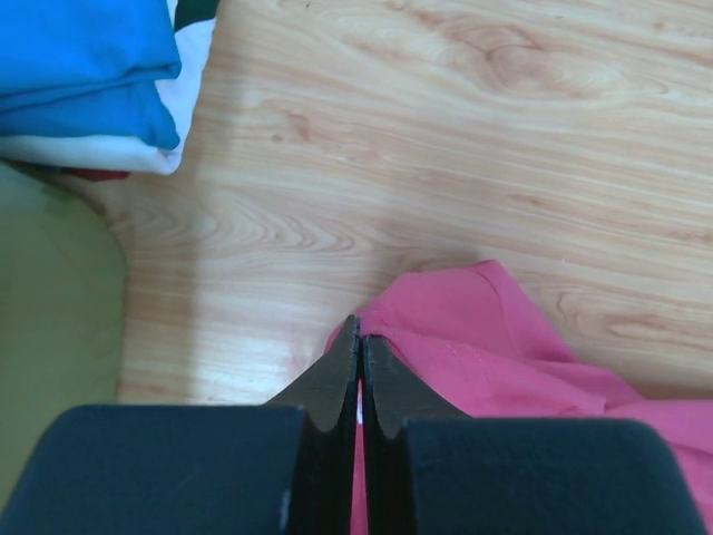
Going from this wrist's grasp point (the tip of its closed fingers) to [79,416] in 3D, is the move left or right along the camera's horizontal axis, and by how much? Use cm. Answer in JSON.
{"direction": "left", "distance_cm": 2.1}

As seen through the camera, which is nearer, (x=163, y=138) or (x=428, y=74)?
(x=163, y=138)

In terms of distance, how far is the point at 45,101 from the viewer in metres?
0.231

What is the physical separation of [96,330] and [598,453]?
0.288 metres

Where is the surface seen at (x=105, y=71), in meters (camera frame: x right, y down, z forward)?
(-0.133, -0.102, 0.221)

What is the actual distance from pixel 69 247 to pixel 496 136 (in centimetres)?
29.6

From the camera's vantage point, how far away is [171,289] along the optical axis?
12.52 inches

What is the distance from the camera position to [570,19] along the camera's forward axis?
34.5 cm

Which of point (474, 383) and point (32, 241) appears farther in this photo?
point (474, 383)

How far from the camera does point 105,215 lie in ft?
1.042

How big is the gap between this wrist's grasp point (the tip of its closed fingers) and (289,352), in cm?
18.5

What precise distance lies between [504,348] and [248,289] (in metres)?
0.186

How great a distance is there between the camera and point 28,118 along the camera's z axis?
0.765ft

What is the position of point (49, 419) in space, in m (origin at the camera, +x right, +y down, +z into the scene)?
(-0.159, 0.075, 0.217)

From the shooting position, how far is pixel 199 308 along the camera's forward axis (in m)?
0.319

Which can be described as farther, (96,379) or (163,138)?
(96,379)

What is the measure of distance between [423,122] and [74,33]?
226 mm

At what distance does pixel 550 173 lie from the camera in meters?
0.338

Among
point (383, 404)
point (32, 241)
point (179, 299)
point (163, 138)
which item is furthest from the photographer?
point (179, 299)

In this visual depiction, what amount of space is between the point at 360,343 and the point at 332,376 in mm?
27

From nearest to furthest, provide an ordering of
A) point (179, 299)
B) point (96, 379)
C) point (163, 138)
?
point (163, 138), point (96, 379), point (179, 299)

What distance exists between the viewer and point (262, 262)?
0.323 metres

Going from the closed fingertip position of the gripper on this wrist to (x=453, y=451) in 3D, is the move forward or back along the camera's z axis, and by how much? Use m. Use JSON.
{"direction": "back", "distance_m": 0.118}

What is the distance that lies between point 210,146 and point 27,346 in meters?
0.186

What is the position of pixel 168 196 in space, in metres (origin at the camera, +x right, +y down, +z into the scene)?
(-0.145, -0.055, 0.321)

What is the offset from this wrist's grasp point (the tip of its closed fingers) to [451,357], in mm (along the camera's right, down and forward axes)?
(58, 35, 131)

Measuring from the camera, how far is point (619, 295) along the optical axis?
338 mm
